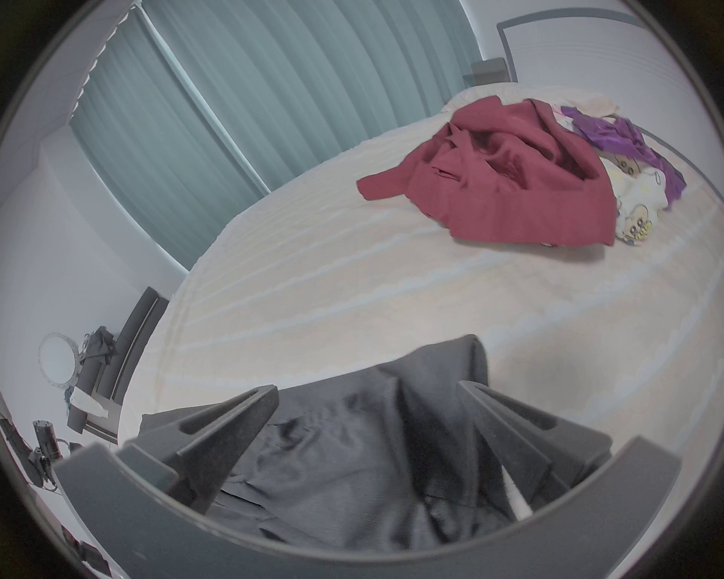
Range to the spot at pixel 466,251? It's roughly 7.2 inches from the lens.
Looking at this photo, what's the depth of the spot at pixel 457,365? Somewhere near 4.1 inches.
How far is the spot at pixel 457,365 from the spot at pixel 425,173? About 9.4 inches.
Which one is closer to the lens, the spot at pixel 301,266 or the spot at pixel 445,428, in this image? The closer one is the spot at pixel 445,428.
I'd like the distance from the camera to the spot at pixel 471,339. I'd estimate 4.5 inches.
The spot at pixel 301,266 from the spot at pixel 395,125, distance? I'd say 51.8 inches.
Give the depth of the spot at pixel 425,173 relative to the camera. Maybe 9.1 inches.
